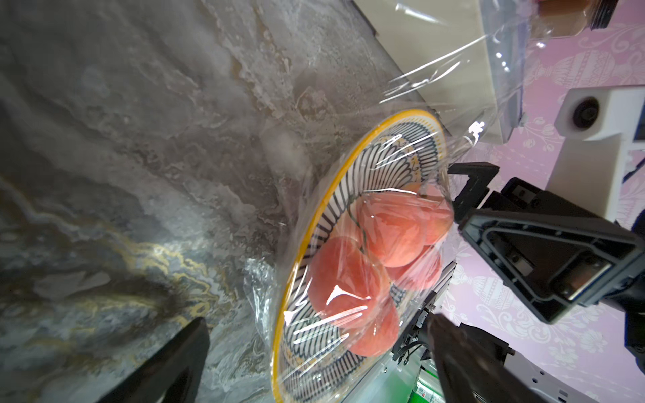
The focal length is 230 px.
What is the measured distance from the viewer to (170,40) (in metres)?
0.07

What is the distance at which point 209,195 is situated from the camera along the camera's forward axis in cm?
9.5

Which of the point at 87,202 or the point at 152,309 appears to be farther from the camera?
the point at 152,309

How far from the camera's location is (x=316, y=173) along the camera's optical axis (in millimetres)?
138

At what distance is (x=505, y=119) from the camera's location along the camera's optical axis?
8.51 inches

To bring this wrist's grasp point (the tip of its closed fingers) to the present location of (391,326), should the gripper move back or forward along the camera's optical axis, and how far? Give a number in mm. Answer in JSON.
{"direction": "forward", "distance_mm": 46}

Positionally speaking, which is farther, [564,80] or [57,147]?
[564,80]

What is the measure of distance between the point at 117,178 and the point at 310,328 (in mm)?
119

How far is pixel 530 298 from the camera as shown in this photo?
0.14m

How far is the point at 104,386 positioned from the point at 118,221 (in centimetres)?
6.4

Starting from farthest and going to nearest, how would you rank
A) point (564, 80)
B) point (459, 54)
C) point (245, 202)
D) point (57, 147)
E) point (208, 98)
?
point (564, 80) → point (459, 54) → point (245, 202) → point (208, 98) → point (57, 147)

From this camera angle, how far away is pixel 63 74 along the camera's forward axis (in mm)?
59

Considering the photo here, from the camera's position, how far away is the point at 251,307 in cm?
13.1

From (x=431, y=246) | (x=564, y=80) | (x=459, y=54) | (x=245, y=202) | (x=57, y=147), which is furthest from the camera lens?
(x=564, y=80)

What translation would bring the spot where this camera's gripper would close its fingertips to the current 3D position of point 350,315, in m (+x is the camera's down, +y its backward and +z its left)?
(0.008, -0.024, -0.016)

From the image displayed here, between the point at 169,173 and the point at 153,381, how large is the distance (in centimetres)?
6.1

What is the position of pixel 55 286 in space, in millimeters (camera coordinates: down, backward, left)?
(26, -69, 81)

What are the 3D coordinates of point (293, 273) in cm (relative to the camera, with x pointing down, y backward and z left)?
(3.3, -10.6, 1.3)

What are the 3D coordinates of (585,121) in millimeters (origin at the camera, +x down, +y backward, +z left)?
(-51, -158, -186)

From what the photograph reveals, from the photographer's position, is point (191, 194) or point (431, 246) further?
point (431, 246)

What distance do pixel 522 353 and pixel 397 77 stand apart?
82.2 cm

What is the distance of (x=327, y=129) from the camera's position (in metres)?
0.13

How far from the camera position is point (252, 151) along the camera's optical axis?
0.339ft

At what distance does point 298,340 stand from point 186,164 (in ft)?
0.36

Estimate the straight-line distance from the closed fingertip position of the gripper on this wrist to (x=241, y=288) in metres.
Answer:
0.05

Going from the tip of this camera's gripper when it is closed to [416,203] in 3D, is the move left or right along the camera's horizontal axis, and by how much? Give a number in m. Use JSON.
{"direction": "right", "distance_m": 0.065}

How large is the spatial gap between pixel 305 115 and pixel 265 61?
0.103ft
